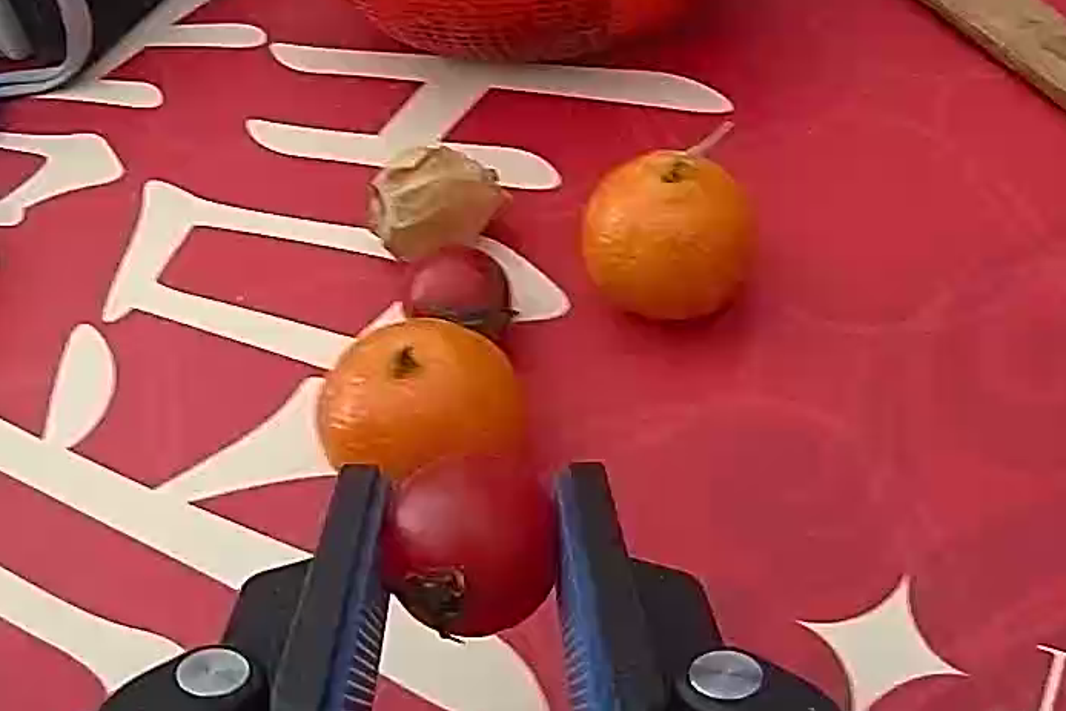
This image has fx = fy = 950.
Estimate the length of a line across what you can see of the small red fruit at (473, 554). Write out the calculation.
Real size ~ 2.2 cm
Opposite edges: (446, 461), (496, 632)
Size in the image = sqrt((496 - 446)**2 + (632 - 461)**2) = 178 px
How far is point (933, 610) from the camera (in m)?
0.142
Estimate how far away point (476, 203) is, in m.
0.214
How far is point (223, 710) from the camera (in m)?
0.069
